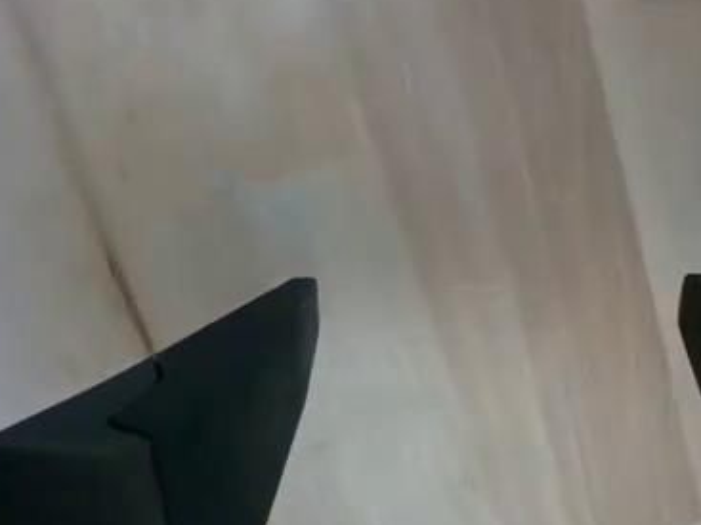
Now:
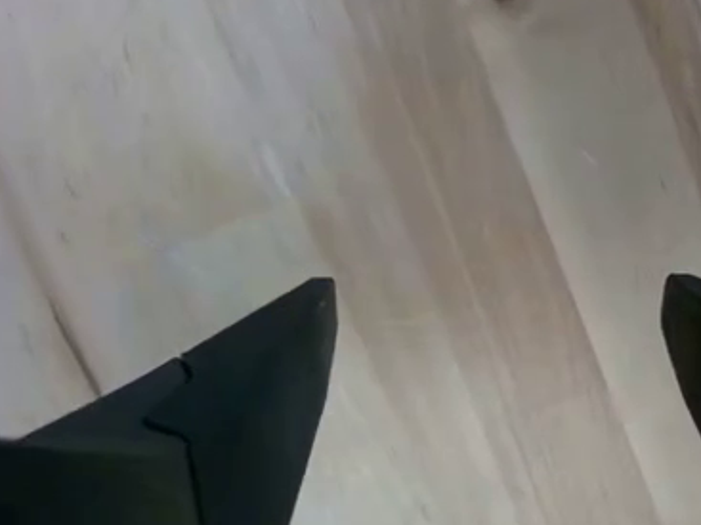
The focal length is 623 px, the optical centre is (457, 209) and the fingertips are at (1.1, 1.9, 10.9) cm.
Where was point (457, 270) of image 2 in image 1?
[534, 239]
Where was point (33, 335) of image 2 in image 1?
[83, 274]
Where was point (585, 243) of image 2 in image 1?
[667, 224]
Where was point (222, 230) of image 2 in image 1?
[294, 175]
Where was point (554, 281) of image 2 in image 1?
[631, 261]
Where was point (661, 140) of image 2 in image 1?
out of view
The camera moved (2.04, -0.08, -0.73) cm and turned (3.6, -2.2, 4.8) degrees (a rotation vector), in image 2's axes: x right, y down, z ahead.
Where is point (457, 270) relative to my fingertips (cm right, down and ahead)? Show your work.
Same point in image 1: (534, 239)
Lens distortion: small
Without the rotation = (534, 239) rotated by (-3.6, 2.2, -4.8) degrees = (563, 271)
Shift in x = 563 - 457 = 106 px
Pixels from centre = 563 - 457 = 106 px
Depth = (focal length × move right - pixels from centre × move ahead) / shift = (623 × 2.04 - 106 × (-0.73)) / 106 = (1270.92 - (-77.38)) / 106 = 1348.3 / 106 = 12.7 cm
Right of the camera = (x - centre x) × depth / focal length = (457 - 457) × 12.7 / 623 = 0.0 cm
Down from the camera = (y - centre y) × depth / focal length = (270 - 209) × 12.7 / 623 = 1.2 cm
From the fingertips = (right, down, depth) - fingertips = (0.0, 1.2, 12.7) - (1.1, 1.9, 10.9) = (-1.1, -0.7, 1.8) cm
Would the fingertips close on that exact spot? no
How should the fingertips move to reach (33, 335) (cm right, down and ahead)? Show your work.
Same point in image 1: (83, 274)
Lens distortion: small
Without the rotation = (83, 274) rotated by (-3.6, 2.2, -4.8) degrees = (120, 342)
Shift in x = 120 - 33 = 87 px
Pixels from centre = 120 - 457 = -337 px
Depth = (focal length × move right - pixels from centre × move ahead) / shift = (623 × 2.04 - (-337) × (-0.73)) / 87 = (1270.92 - 246.01) / 87 = 1024.91 / 87 = 11.8 cm
Right of the camera = (x - centre x) × depth / focal length = (33 - 457) × 11.8 / 623 = -8.0 cm
Down from the camera = (y - centre y) × depth / focal length = (335 - 209) × 11.8 / 623 = 2.4 cm
From the fingertips = (right, down, depth) - fingertips = (-8.0, 2.4, 11.8) - (1.1, 1.9, 10.9) = (-9.1, 0.5, 0.9) cm
Would the fingertips close on that exact spot? no
